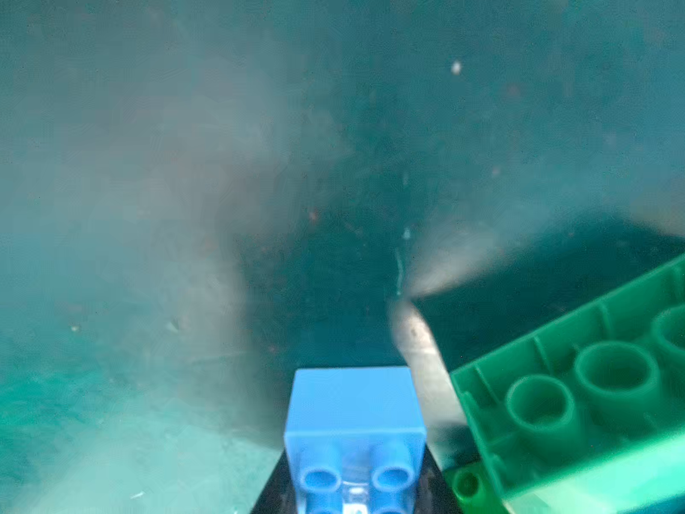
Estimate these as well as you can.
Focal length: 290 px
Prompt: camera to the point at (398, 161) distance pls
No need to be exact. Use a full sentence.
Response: The camera's distance to the point at (398, 161) comes out to 6 cm.

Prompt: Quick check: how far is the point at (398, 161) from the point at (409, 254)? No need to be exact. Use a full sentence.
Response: A straight line from the point at (398, 161) to the point at (409, 254) would be 2 cm long.

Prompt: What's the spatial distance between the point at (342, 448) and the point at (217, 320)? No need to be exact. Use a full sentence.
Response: The distance separating the point at (342, 448) and the point at (217, 320) is roughly 4 cm.

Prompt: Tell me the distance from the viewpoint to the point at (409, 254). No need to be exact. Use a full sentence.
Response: The depth at the point at (409, 254) is 7 cm.

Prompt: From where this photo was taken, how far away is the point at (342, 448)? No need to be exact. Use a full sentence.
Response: The camera's distance to the point at (342, 448) comes out to 6 cm.

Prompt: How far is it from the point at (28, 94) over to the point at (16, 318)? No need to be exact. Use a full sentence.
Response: The estimated distance from the point at (16, 318) to the point at (28, 94) is 5 cm.

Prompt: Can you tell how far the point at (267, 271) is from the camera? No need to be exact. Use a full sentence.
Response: The camera's distance to the point at (267, 271) comes out to 7 cm.

